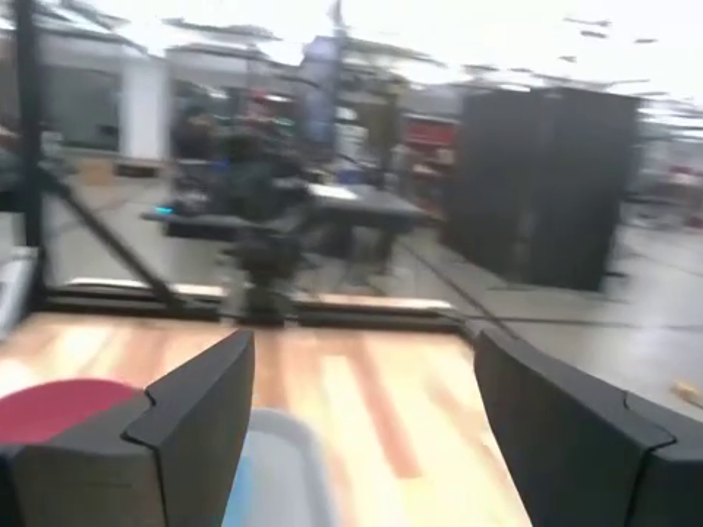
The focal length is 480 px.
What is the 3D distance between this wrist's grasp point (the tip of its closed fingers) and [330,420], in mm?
485

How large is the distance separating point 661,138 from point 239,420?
17.399ft

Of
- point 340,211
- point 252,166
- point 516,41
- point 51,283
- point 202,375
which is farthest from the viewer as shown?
point 516,41

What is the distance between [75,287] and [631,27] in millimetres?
4901

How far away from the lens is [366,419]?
57.8 centimetres

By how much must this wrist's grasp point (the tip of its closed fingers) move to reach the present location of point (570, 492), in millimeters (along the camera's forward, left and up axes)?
(-35, -30, -16)

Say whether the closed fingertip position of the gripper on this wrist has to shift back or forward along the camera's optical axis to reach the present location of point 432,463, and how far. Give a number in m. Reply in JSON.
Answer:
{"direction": "forward", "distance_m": 0.405}

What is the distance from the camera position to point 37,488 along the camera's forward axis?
35 millimetres

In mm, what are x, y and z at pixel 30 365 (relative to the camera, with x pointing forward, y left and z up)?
(582, 417, -132)

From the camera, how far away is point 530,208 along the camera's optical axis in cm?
447.9

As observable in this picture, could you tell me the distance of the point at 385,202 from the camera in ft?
4.852

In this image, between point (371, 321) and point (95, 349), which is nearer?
point (95, 349)

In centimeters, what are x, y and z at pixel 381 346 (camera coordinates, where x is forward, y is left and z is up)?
(78.9, -4.8, -13.7)

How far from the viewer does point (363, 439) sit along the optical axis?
0.538 metres

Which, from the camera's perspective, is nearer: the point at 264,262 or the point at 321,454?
the point at 321,454

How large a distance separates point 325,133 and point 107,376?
1.077 meters

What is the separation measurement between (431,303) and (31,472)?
999 millimetres

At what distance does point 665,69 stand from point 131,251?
4952 millimetres

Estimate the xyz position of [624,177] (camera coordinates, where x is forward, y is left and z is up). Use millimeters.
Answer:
(4370, -2425, 765)

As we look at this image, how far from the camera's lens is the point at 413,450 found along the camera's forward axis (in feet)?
1.745

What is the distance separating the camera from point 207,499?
74mm

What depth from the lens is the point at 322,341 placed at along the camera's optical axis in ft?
2.547

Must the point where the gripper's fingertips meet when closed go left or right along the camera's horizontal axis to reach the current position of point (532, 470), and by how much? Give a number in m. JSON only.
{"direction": "right", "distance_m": 0.028}

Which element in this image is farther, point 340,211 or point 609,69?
point 609,69

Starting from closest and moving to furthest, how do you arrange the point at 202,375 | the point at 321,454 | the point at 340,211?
1. the point at 202,375
2. the point at 321,454
3. the point at 340,211

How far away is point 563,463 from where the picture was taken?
3.01 inches

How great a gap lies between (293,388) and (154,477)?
0.585m
